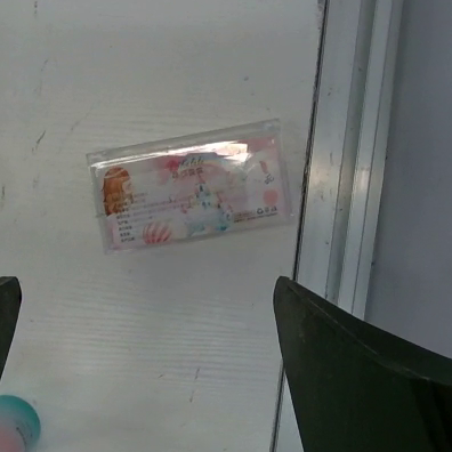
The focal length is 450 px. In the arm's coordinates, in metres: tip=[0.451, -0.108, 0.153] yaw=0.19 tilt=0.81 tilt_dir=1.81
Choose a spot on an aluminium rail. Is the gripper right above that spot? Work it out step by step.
Aluminium rail: pixel (347, 185)
Where the gripper would land: (166, 246)
Error right in the picture ≈ 0.113 m
Error up in the picture ≈ 0.039 m
Picture right, in the arm's axes = (cos(yaw), sin(yaw)) = (cos(0.19), sin(0.19)) = (0.982, 0.189)
Picture up, in the arm's axes = (-sin(yaw), cos(yaw)) = (-0.189, 0.982)
Move = error right × picture right + error up × picture up = 0.113 × (0.982, 0.189) + 0.039 × (-0.189, 0.982) = (0.104, 0.060) m
New position = tip + move = (0.451, -0.108) + (0.104, 0.060) = (0.555, -0.048) m
Length of the move = √(0.104² + 0.060²) = 0.120 m
Lined up (within 0.02 m)? 0.120 ≥ 0.02, so no
